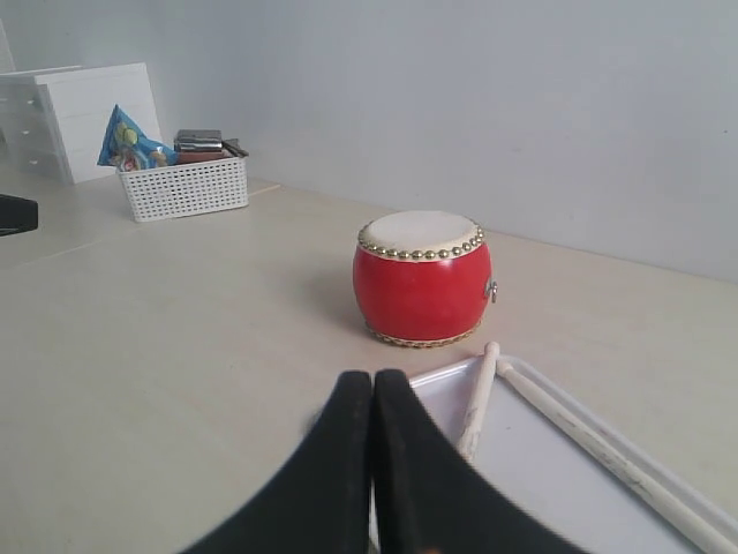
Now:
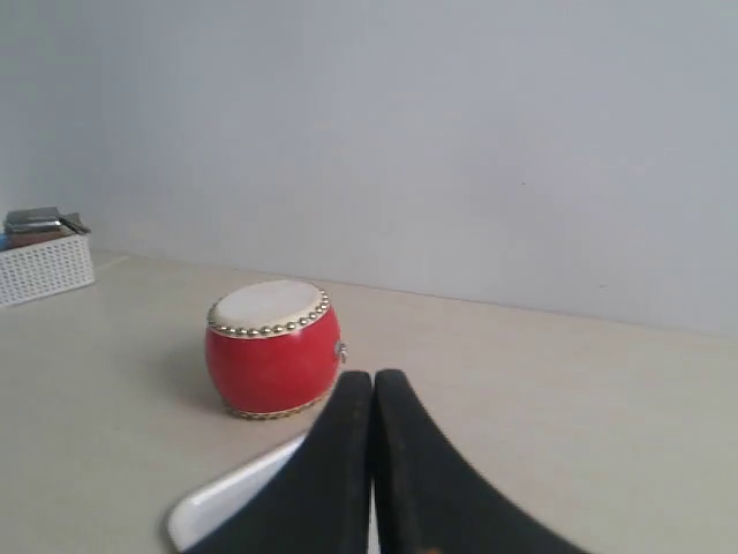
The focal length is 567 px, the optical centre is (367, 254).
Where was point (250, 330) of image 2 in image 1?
[402, 253]
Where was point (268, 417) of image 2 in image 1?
[410, 345]
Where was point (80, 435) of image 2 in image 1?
[232, 335]
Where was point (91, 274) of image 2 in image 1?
[246, 197]
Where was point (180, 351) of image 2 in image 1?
[324, 274]
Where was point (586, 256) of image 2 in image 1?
out of view
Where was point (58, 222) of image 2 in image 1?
[220, 144]
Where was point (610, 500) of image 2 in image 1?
out of view
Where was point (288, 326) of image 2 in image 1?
[441, 253]
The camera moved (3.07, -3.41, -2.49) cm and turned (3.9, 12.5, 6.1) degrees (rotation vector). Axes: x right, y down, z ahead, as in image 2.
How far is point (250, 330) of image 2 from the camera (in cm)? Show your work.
In image 1: (402, 253)
Lens distortion: small
Corrected for the turn = (402, 253) rotated by (-3.9, -12.5, -6.1) degrees = (279, 295)
Parallax in y = 295 − 330 = -35 px
Pixels from centre = 295 − 254 = 41 px
Depth = (focal length × move down − pixels from centre × move ahead) / parallax = (567 × (-3.41) − 41 × (-2.49)) / (-35) = (-1933.47 − (-102.09)) / (-35) = -1831.38 / (-35) = 52.3 cm
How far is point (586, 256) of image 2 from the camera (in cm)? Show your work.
In image 1: out of view, so can't triangulate
Depth ≈ 67.5 cm
